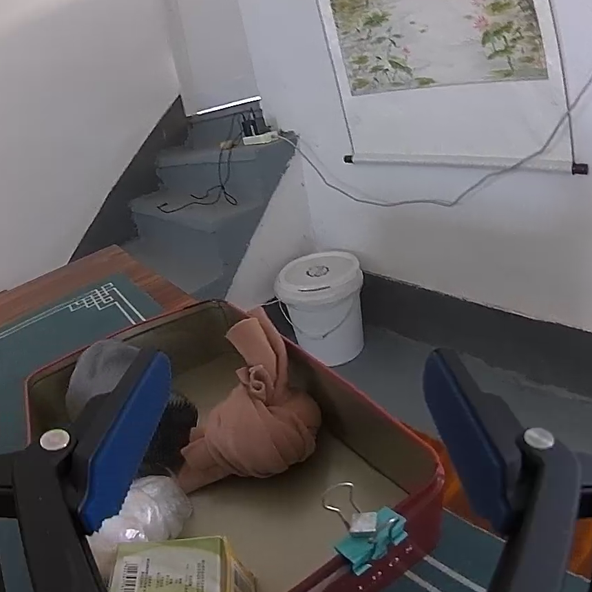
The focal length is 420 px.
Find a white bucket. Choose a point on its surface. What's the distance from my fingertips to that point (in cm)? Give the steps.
Where the fingertips would meet: at (299, 358), depth: about 12.9 cm
White bucket: at (317, 289), depth: about 139.9 cm
Forward = object depth - fingertip depth = 139.9 - 12.9 = 127.0 cm
Right of the fingertips: about 7.2 cm
Down from the fingertips: about 12.0 cm
Straight-line distance = sqrt(forward^2 + right^2 + down^2) = sqrt(127.0^2 + 7.2^2 + 12.0^2) = 127.8 cm
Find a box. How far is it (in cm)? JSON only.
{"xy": [175, 590], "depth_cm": 11.6}
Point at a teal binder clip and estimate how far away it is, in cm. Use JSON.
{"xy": [374, 531], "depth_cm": 11.8}
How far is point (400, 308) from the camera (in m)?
1.479
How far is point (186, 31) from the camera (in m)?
1.981
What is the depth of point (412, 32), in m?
1.029
